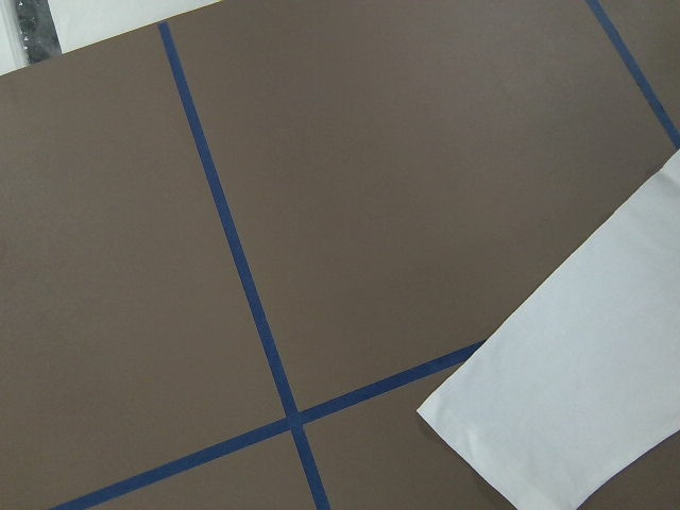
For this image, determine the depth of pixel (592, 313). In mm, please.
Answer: approximately 402 mm
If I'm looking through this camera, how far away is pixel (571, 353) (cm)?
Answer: approximately 39.4 cm
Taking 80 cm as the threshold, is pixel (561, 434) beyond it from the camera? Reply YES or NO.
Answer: NO
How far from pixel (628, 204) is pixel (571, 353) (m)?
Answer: approximately 0.140 m
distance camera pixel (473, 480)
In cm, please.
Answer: approximately 37.3 cm
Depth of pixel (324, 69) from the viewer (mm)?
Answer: approximately 462 mm
